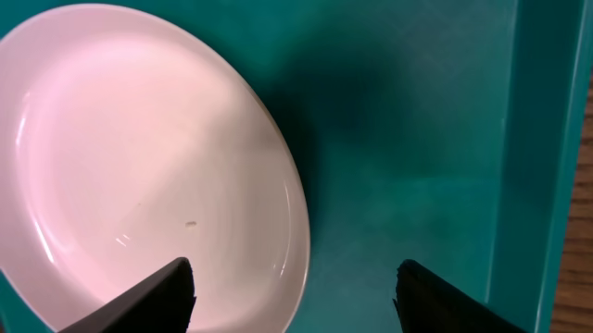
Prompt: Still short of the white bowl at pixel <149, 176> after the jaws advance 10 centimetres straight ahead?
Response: no

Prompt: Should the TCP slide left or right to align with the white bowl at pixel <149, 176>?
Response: left

